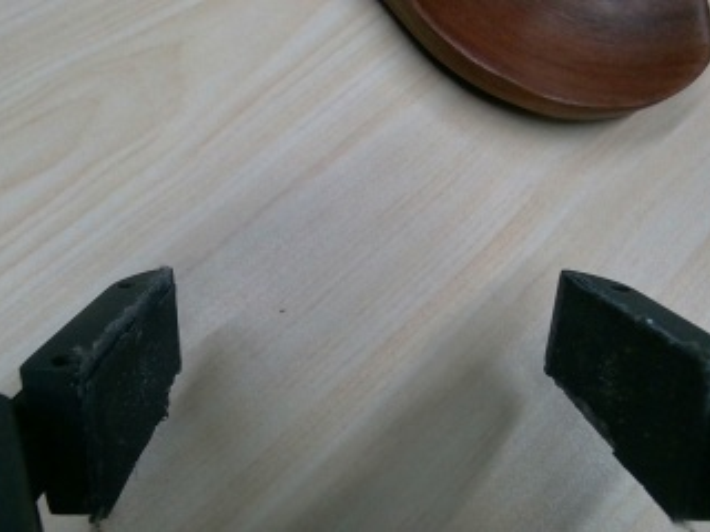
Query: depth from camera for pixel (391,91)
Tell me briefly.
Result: Maybe 14.3 cm.
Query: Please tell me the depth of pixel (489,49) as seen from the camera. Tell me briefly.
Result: The depth is 14.0 cm.
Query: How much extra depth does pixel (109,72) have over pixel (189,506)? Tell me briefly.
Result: My estimate is 4.0 cm.
